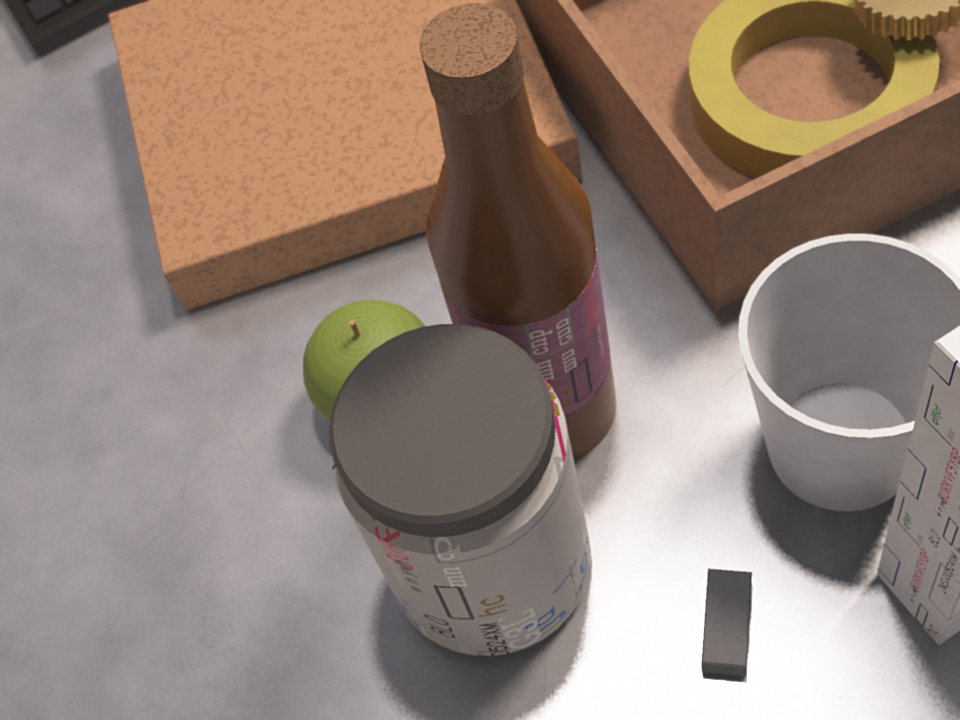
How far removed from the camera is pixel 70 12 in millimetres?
774

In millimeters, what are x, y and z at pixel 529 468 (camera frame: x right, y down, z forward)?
(16, 36, 459)

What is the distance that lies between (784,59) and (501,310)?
27.8 cm

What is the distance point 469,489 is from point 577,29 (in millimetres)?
263

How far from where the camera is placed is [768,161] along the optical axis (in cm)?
64.5

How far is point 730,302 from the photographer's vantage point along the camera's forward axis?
2.069 feet

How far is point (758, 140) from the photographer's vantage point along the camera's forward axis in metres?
0.642

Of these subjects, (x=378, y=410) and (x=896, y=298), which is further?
(x=896, y=298)

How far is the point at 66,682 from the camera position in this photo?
585 mm

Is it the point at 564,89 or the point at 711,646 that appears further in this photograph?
the point at 564,89

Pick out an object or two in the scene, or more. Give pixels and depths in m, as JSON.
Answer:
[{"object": "jar", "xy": [463, 486], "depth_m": 0.459}, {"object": "bottle", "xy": [514, 219], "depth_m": 0.468}]

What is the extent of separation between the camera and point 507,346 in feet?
1.587

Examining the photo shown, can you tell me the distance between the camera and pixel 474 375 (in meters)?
0.480

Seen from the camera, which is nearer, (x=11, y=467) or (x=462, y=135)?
(x=462, y=135)

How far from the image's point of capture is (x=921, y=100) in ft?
1.902

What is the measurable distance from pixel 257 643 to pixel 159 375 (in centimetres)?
14.7

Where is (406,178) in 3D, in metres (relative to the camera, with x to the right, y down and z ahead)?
(-0.034, -0.085, 0.654)

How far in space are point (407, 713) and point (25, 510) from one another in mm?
205
